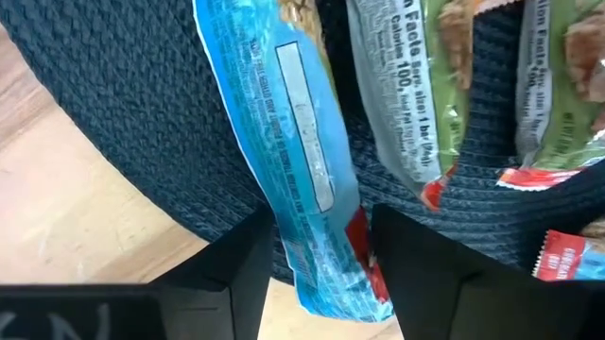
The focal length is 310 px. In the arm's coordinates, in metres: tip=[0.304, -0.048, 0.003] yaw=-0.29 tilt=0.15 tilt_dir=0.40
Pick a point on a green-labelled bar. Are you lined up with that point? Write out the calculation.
Green-labelled bar: at (402, 94)
Where the gripper would land: (329, 219)
Error right in the picture ≈ 0.018 m
Error up in the picture ≈ 0.043 m
Picture right, in the arm's axes = (cos(yaw), sin(yaw)) = (cos(-0.29), sin(-0.29)) = (0.958, -0.286)
Picture up, in the arm's axes = (-sin(yaw), cos(yaw)) = (0.286, 0.958)
Move = error right × picture right + error up × picture up = 0.018 × (0.958, -0.286) + 0.043 × (0.286, 0.958) = (0.030, 0.036) m
Target = tip + move = (0.304, -0.048) + (0.030, 0.036) = (0.334, -0.012) m
Length of the move = √(0.030² + 0.036²) = 0.047 m
Lined up (within 0.02 m)? 0.047 ≥ 0.02, so no
